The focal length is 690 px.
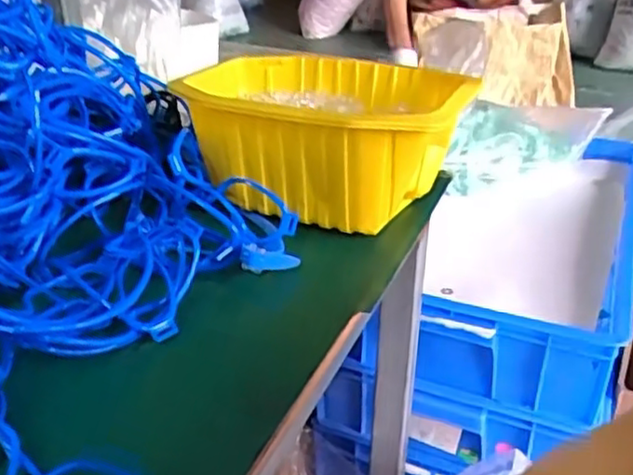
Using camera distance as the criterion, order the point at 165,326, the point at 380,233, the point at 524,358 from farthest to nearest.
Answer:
the point at 524,358 > the point at 380,233 > the point at 165,326

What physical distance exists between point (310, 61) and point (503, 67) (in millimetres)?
1204

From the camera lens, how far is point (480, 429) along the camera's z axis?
0.886 metres

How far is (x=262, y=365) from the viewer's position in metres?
0.531

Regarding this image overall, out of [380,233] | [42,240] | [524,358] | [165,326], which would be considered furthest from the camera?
[524,358]

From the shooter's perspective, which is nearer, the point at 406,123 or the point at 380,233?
the point at 406,123

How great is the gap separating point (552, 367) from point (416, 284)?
0.616 ft

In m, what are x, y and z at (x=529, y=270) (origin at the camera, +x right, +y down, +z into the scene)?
(0.404, 0.063, 1.303)

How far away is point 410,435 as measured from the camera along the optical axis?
99.1cm

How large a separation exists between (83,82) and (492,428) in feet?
2.089

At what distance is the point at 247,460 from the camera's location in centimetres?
49.2

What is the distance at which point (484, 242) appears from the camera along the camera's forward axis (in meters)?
1.268

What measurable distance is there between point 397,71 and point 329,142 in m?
0.152

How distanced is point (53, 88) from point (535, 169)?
84.4 centimetres

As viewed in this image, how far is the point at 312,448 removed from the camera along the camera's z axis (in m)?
1.037

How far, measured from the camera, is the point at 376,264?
0.599 m

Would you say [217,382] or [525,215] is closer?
[217,382]

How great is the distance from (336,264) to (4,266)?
26.0 cm

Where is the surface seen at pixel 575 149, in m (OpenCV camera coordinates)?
(0.465, -0.158, 1.229)

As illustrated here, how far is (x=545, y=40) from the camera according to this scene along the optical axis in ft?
5.654

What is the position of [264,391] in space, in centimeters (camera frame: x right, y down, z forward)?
(-3.9, 11.7, 52.2)

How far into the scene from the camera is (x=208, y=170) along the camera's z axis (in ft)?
2.113

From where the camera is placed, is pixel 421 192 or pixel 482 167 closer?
pixel 421 192
